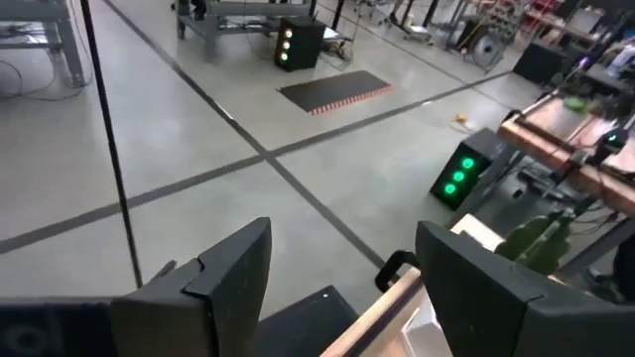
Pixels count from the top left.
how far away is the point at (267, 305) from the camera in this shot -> Approx. 145.5 centimetres
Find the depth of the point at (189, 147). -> Approx. 217.3 centimetres
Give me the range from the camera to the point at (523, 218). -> Approx. 215.8 centimetres
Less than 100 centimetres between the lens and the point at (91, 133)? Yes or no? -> No
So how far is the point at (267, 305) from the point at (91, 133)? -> Approx. 160.1 centimetres
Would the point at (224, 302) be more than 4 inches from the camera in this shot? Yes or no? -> No
